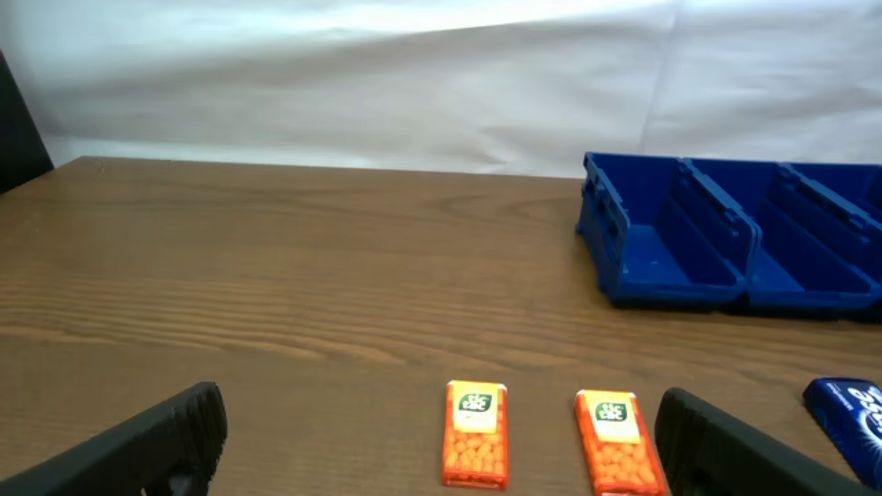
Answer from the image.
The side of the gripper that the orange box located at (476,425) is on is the right.
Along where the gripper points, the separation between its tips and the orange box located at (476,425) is 12cm.
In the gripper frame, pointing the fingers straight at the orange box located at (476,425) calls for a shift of 2cm right and 14cm down.
